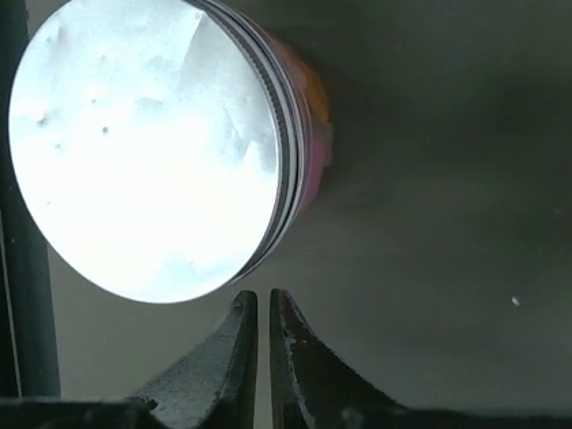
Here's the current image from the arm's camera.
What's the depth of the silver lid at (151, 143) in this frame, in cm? The depth is 13.6cm.
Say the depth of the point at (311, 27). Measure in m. The point at (311, 27) sits about 0.187m away.
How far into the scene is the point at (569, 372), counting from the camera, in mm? Roughly 189mm.
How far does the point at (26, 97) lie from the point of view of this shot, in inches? 5.6in.
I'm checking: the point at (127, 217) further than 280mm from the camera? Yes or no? no
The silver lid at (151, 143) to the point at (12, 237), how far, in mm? Roughly 153mm in a straight line.
